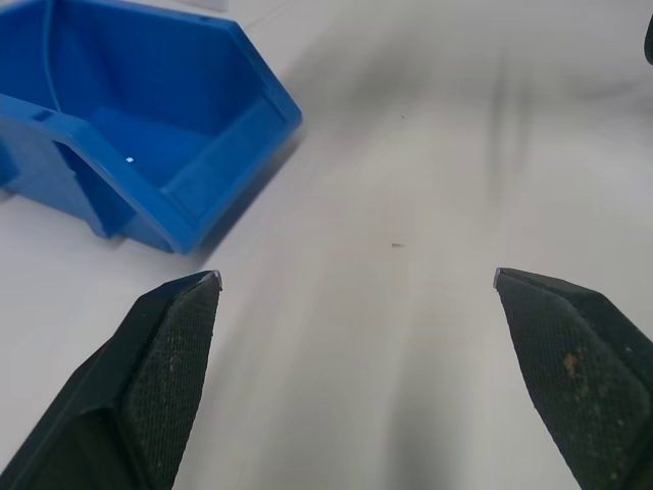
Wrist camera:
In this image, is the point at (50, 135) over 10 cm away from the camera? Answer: Yep.
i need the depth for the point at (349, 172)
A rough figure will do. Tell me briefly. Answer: It's 25 cm away.
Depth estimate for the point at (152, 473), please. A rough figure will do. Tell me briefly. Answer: Depth: 6 cm.
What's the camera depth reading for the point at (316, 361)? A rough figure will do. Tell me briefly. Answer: 17 cm or so.
